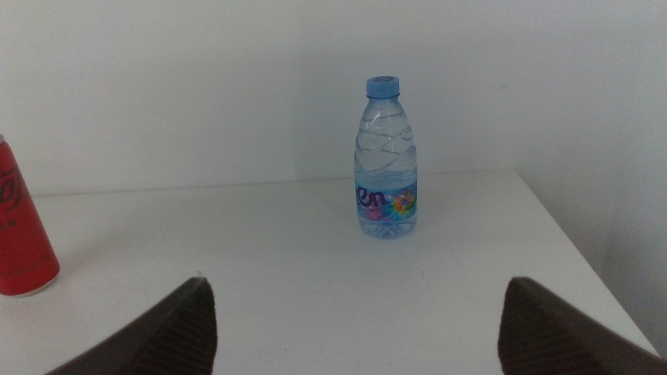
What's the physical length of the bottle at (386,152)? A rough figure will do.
~7 inches
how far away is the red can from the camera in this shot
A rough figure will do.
~18 inches
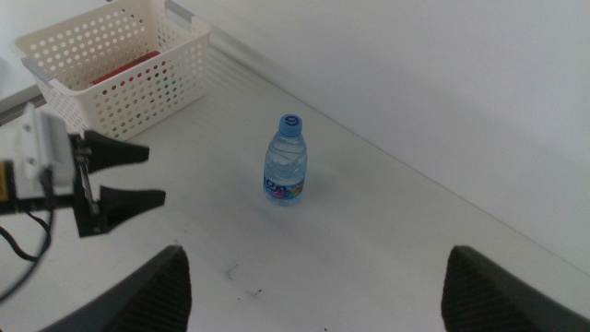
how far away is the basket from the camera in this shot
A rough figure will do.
~28 inches
